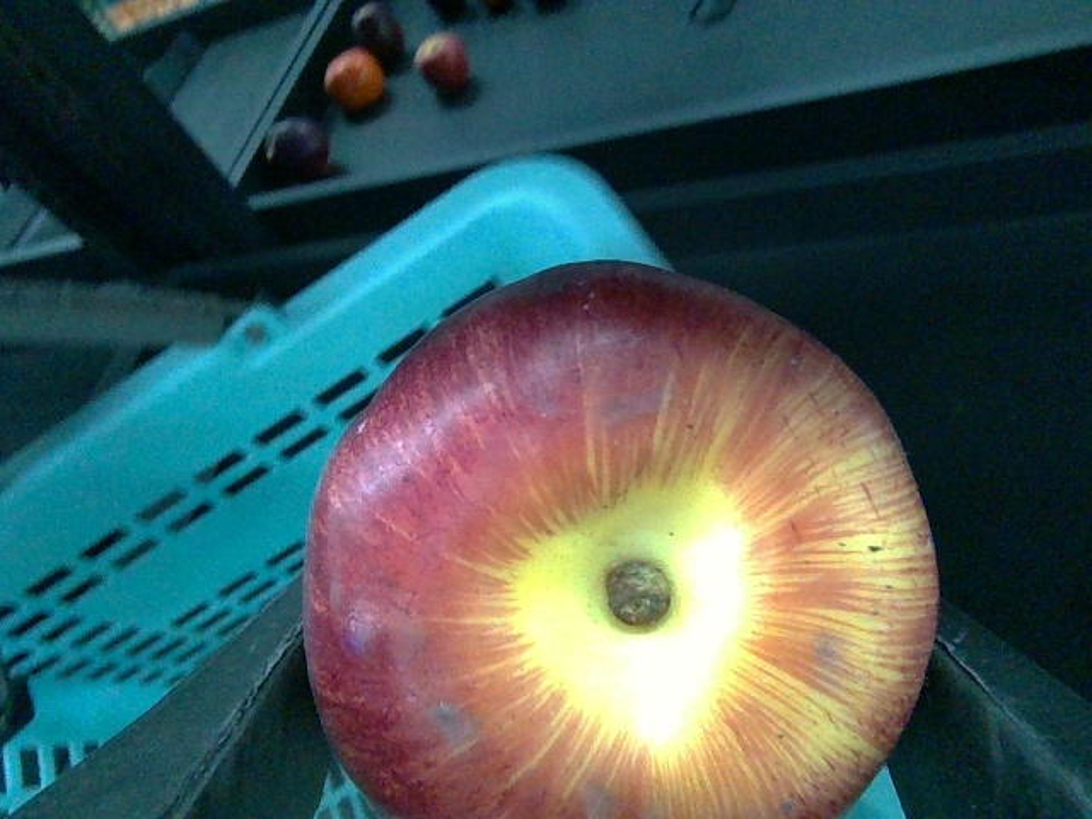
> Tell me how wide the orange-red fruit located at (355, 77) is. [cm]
8.3cm.
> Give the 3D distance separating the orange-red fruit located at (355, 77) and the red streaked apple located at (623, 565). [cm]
105.7cm.
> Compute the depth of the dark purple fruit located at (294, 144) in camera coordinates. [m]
0.882m.
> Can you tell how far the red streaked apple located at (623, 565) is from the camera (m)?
0.066m.
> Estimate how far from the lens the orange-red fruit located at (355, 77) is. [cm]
95.7cm.
